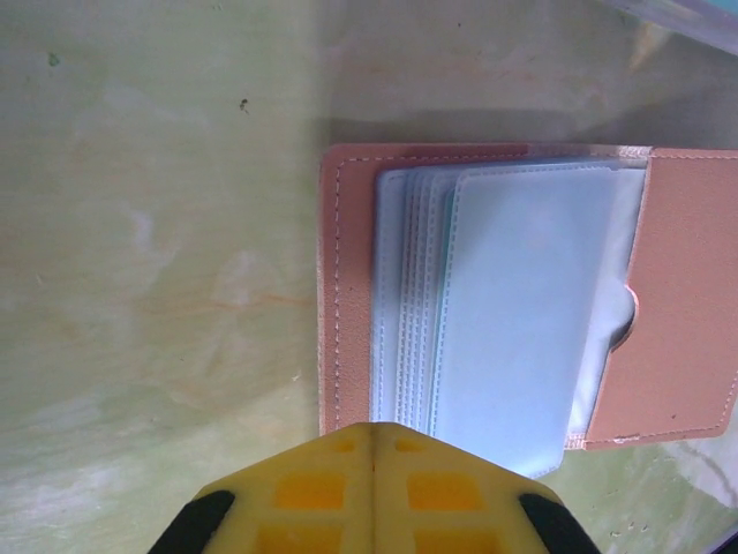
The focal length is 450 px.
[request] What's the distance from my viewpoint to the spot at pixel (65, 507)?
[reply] roughly 8.8 centimetres
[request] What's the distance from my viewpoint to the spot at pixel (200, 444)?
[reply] roughly 9.9 centimetres
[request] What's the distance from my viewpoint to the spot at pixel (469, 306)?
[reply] roughly 10.7 centimetres
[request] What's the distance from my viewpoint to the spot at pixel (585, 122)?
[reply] roughly 12.7 centimetres
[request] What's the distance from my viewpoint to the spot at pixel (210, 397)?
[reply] roughly 9.6 centimetres
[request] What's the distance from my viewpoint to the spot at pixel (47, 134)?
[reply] roughly 6.9 centimetres
